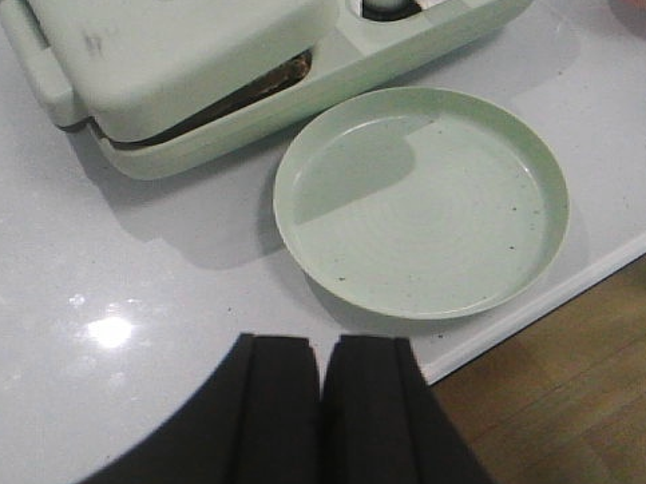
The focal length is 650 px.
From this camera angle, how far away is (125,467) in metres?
0.076

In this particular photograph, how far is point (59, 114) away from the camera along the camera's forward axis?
1.289 ft

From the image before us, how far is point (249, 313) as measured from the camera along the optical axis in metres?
0.398

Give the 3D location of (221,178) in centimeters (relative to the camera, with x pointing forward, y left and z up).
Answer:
(45.7, 7.1, 4.4)

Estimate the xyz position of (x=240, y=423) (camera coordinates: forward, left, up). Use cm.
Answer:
(8.8, 1.1, -2.4)

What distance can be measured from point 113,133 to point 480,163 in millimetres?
238

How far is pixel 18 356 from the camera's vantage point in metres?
0.391

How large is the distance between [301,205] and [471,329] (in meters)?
0.135

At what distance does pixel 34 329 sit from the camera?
15.77 inches

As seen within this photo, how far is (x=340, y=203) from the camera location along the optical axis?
0.431 meters

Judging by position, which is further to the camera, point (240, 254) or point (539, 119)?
point (539, 119)

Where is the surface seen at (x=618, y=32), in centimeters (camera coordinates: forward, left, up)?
(51.7, -23.2, 16.4)

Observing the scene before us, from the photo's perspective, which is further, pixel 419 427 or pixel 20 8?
pixel 20 8

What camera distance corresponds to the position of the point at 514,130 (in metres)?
0.443

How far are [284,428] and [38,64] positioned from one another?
1.249 ft

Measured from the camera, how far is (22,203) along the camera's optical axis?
0.455m

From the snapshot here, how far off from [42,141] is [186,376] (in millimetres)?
226

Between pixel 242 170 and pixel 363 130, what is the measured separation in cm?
9.0

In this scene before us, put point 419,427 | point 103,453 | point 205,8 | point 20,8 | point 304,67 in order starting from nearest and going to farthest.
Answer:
1. point 419,427
2. point 103,453
3. point 205,8
4. point 304,67
5. point 20,8

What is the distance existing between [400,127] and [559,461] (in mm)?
831

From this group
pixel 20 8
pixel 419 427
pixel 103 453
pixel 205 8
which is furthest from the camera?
pixel 20 8

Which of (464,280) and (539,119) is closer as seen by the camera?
(464,280)

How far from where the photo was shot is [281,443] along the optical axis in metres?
0.086
